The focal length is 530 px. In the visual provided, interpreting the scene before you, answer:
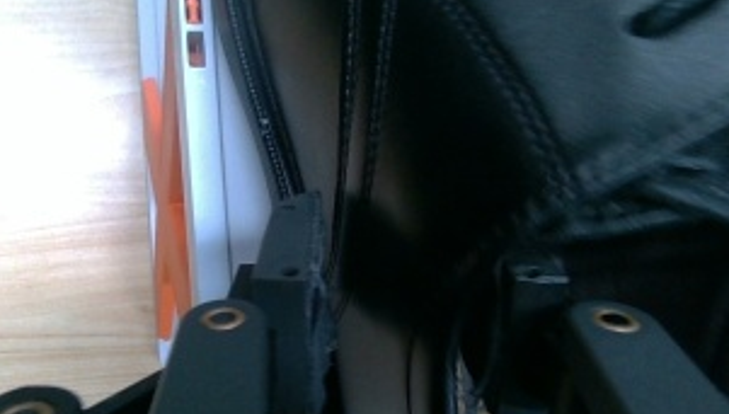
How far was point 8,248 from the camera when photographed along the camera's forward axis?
0.866 feet

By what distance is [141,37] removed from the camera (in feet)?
0.940

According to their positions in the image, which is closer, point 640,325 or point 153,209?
point 640,325

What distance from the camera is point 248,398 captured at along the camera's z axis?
0.059 metres

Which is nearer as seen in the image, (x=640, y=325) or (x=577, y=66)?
(x=640, y=325)

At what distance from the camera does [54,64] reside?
0.274m

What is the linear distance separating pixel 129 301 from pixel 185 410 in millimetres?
263

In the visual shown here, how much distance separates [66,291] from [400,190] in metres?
0.246

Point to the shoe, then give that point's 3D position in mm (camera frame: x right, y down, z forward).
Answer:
(546, 85), at (30, -20, 89)

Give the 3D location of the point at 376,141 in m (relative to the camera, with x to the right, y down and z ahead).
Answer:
(0.002, -0.014, 0.116)

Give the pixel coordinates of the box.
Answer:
(182,122)

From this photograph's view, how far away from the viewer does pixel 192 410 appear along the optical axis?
56mm

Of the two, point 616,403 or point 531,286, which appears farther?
point 531,286

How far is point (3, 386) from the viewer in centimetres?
26.4

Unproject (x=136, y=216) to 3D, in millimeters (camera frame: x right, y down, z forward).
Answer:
(-129, 5, 290)

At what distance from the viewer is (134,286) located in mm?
292

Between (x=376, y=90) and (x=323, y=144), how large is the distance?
0.018 m

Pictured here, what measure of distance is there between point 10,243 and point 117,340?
0.077 metres

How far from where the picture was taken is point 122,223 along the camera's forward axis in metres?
0.287
